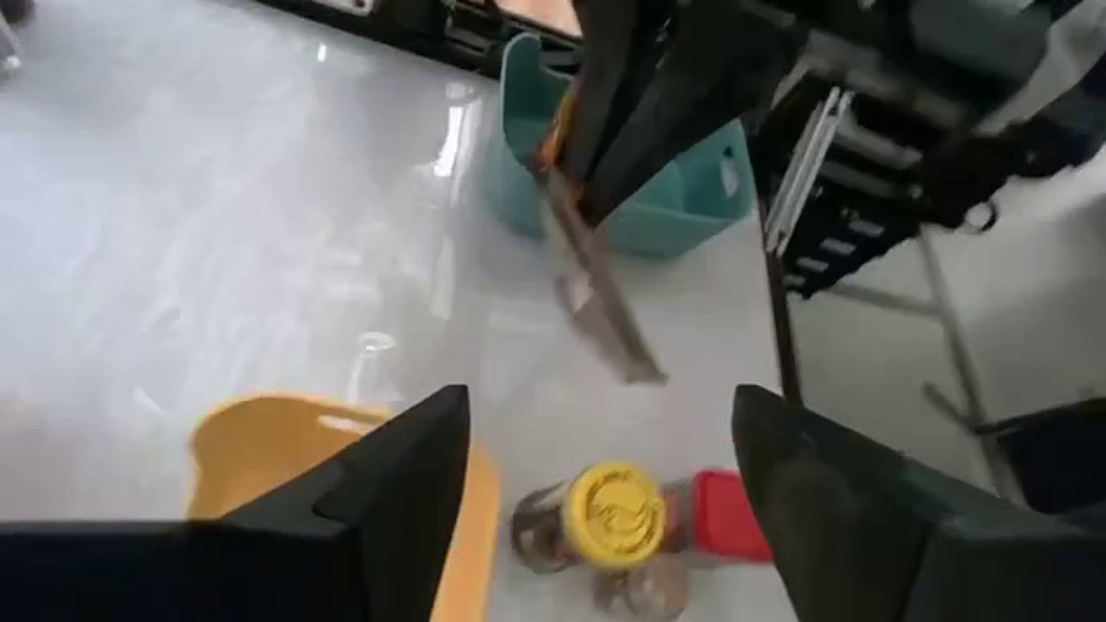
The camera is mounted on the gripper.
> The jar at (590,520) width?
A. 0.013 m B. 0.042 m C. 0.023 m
B
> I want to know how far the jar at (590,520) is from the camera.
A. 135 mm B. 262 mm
B
